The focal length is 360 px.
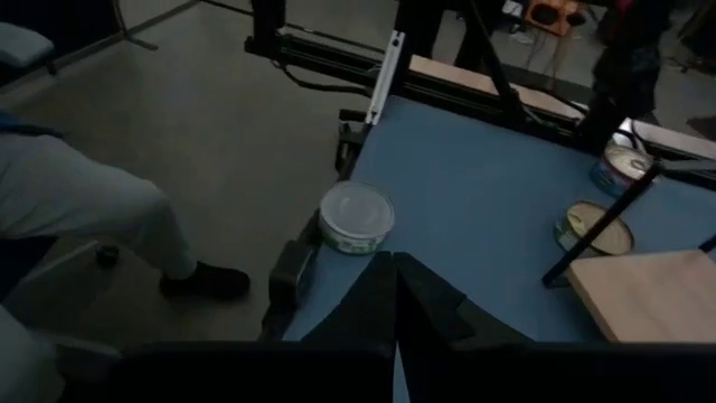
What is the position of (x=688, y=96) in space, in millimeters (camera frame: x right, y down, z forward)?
(2738, -891, 3032)

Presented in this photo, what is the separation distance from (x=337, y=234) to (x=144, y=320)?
0.99 m

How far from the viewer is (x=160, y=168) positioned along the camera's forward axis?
1.50 m

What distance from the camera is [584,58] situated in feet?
10.39

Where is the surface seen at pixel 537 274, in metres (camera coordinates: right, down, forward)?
(0.203, 0.082, 0.418)

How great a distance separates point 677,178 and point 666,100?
311.4cm

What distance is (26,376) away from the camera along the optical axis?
50.4 cm

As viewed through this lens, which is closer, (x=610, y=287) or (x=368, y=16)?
(x=610, y=287)

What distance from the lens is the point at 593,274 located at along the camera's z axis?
371mm

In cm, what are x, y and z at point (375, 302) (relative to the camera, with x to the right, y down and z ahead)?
(0.3, 1.9, 7.2)

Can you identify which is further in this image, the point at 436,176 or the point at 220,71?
the point at 220,71

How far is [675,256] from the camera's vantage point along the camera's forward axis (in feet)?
1.38

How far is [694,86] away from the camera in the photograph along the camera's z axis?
3.20 meters

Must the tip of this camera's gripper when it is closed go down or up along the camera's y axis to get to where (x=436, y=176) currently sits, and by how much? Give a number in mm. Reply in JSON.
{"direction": "up", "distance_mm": 56}

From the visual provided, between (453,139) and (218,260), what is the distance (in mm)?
991

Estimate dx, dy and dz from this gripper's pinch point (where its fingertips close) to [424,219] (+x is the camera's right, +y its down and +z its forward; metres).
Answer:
(0.067, 0.002, 0.335)

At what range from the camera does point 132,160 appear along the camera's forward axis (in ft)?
4.93

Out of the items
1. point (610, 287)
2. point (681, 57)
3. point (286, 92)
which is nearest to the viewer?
point (610, 287)

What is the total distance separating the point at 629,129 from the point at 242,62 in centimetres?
206.2

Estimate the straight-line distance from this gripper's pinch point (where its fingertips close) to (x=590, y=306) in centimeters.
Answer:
33.0

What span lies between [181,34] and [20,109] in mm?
1020

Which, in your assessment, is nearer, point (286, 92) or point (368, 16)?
point (286, 92)

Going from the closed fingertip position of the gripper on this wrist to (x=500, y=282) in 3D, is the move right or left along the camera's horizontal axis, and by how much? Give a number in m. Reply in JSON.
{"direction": "right", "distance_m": 0.143}

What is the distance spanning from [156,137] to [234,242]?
27.33 inches

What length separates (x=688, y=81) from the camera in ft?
10.70

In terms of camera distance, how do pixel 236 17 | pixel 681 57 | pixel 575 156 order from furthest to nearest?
1. pixel 681 57
2. pixel 236 17
3. pixel 575 156

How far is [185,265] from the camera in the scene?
101.6 cm
